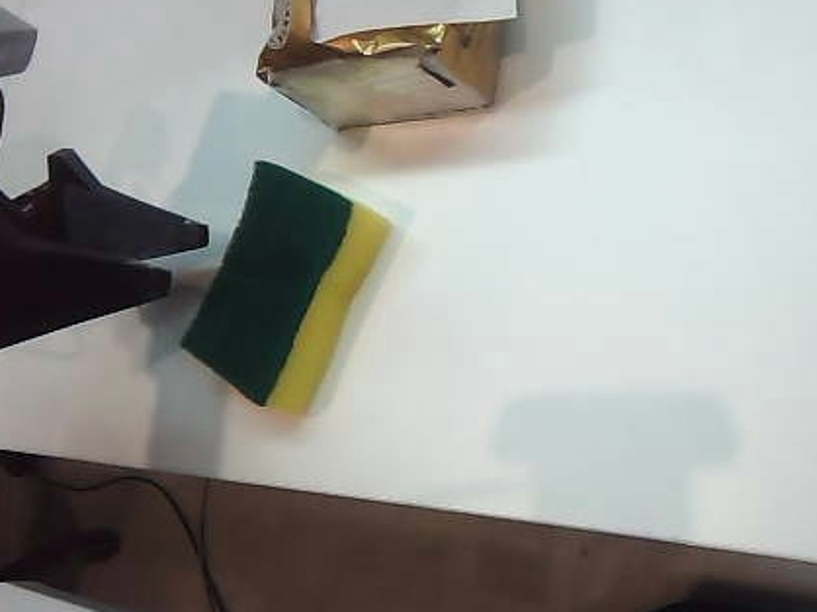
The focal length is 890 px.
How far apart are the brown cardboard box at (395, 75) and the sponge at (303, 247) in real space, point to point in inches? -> 3.4 in
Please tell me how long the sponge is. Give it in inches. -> 4.0 in
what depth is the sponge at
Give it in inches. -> 16.0 in
